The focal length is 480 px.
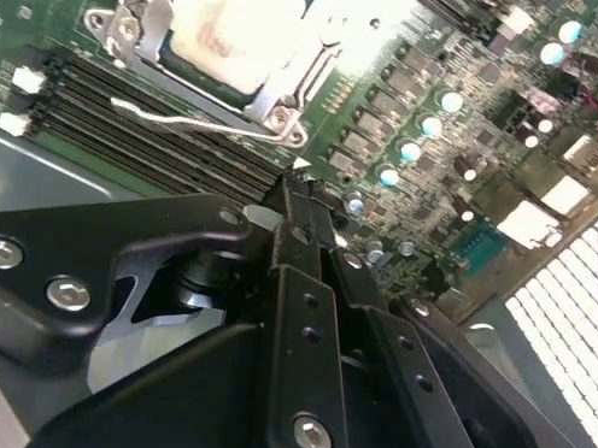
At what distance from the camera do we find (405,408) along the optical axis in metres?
0.08

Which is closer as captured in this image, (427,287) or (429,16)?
(429,16)

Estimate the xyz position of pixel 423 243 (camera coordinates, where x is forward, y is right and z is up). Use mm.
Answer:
(250, 63, -10)

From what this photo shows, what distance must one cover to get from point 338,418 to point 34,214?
5.9cm

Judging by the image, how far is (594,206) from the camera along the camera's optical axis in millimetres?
207

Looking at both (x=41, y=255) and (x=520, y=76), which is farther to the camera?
(x=520, y=76)

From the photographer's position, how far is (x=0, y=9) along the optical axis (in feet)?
0.58

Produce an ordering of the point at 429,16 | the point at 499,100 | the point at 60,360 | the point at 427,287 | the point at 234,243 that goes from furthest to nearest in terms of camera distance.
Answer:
the point at 427,287 → the point at 499,100 → the point at 429,16 → the point at 234,243 → the point at 60,360

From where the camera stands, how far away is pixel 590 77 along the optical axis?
0.21 metres

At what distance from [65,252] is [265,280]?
4.1cm

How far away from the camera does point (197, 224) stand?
10.1 cm

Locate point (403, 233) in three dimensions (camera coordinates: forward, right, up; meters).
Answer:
(0.246, 0.052, -0.005)

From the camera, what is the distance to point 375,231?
0.24 metres

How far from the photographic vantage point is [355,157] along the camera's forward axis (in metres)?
0.22

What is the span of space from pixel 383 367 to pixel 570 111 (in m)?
0.18

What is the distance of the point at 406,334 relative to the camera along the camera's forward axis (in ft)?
0.32

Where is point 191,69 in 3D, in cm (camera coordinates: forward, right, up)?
(19.1, -4.4, 6.3)

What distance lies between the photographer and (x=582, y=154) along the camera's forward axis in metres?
0.21

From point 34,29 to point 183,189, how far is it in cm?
8.9

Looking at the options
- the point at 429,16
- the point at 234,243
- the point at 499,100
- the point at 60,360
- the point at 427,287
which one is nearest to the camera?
the point at 60,360

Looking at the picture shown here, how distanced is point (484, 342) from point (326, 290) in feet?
0.49

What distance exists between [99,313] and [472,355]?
0.266ft
